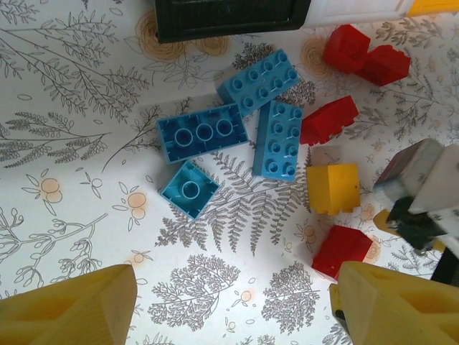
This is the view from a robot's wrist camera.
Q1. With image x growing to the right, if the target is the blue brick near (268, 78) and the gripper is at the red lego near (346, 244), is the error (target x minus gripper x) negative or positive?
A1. negative

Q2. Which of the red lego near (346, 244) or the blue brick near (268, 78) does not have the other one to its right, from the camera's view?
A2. the red lego

